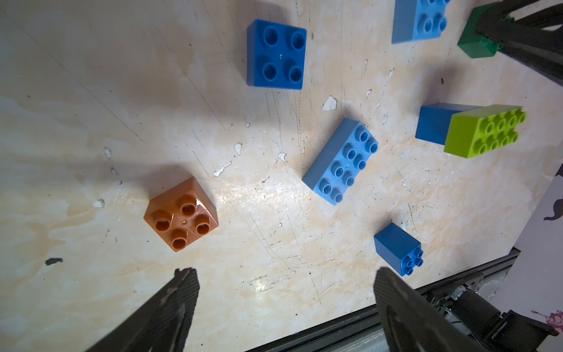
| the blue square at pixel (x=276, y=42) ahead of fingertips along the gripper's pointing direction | 6.0 cm |
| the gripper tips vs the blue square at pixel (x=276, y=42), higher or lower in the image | Lower |
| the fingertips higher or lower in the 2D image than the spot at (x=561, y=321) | Higher |
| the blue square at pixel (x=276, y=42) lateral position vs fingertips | 0.4 cm left |
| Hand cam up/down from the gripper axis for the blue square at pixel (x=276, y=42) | Up |
